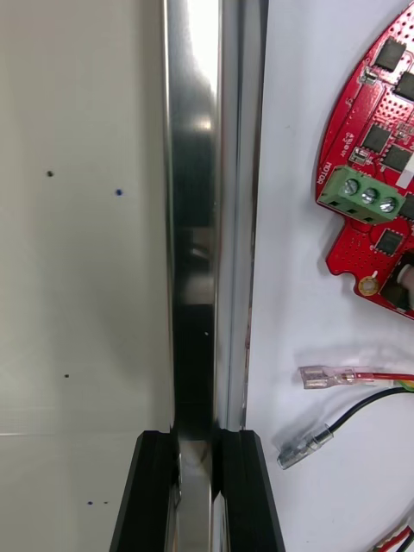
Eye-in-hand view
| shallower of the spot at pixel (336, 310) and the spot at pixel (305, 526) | The spot at pixel (336, 310). |
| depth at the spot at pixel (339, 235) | 0.102 m. |
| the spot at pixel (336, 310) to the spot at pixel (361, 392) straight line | 0.035 m. |
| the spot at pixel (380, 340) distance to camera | 0.115 m. |
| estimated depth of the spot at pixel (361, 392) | 0.122 m. |
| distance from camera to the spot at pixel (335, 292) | 0.109 m. |
